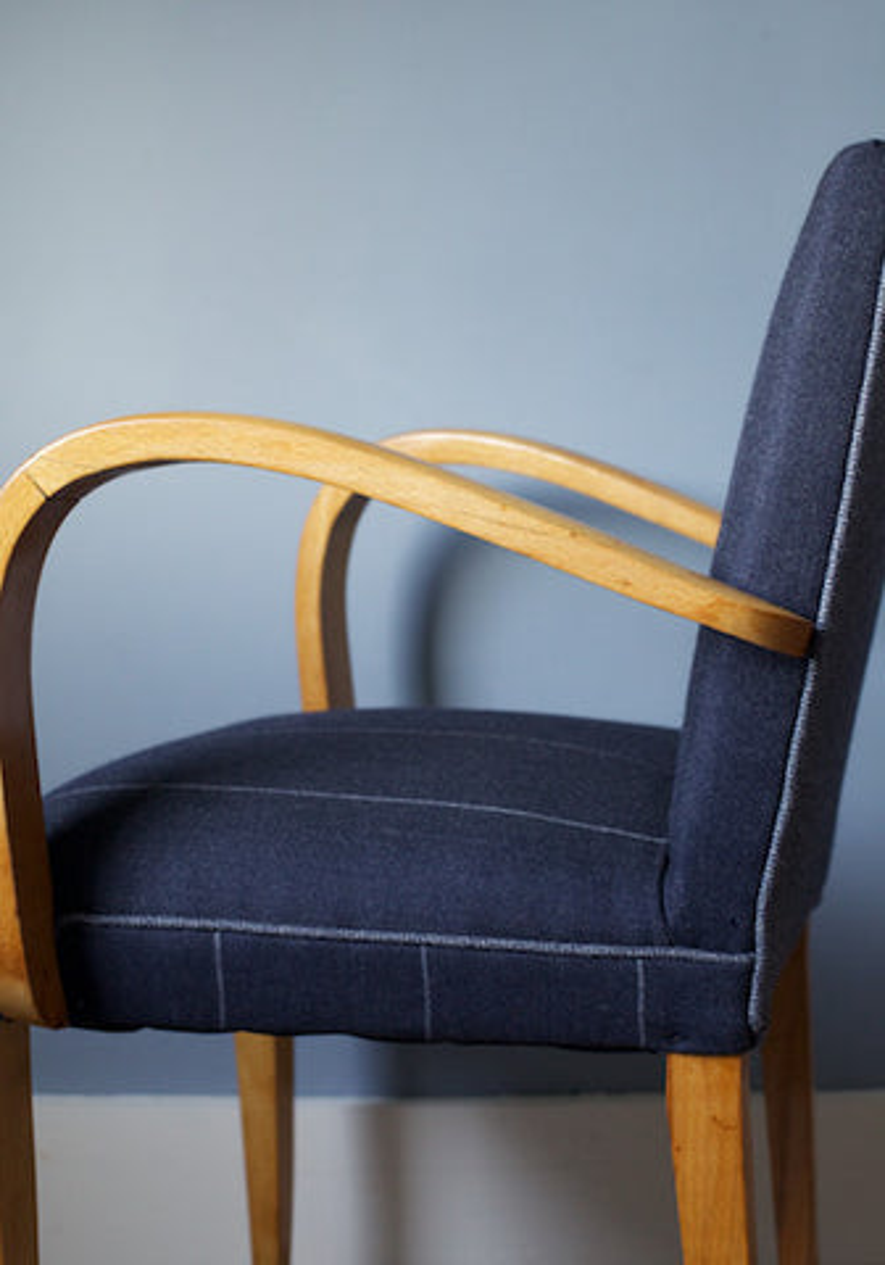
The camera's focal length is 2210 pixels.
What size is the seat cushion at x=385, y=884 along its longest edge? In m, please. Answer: 0.47 m
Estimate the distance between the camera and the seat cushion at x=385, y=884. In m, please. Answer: 1.48 m
